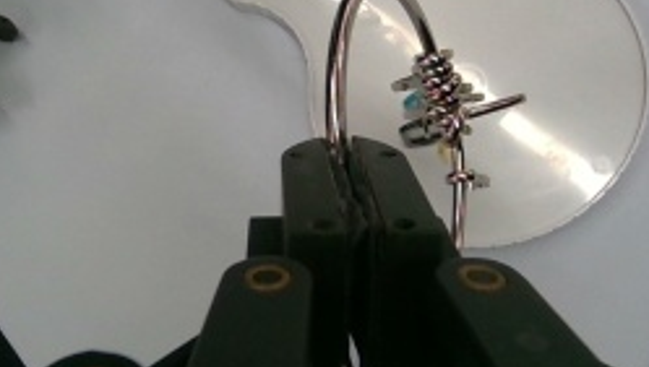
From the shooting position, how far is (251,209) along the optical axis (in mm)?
335

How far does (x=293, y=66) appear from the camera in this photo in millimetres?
335

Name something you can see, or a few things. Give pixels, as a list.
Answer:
- large metal key ring (363, 63)

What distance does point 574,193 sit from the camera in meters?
0.284

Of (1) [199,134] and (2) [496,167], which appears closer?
(2) [496,167]

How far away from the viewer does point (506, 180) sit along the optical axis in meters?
0.291

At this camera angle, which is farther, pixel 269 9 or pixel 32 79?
pixel 32 79

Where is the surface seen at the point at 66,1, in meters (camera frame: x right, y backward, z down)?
(-0.180, -0.378, -0.127)

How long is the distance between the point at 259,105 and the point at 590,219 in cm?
19.0

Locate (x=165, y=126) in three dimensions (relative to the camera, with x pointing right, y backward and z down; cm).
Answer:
(-10.1, -35.3, -3.7)

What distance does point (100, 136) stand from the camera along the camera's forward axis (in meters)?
0.363

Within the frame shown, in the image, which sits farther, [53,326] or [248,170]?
[53,326]

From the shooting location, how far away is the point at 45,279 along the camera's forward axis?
1.200ft

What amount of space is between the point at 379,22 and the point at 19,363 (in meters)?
0.394

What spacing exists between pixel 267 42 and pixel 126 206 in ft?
0.448

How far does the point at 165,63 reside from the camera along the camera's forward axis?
35.6cm

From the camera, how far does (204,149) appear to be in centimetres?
34.5

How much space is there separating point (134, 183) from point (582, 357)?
13.01 inches
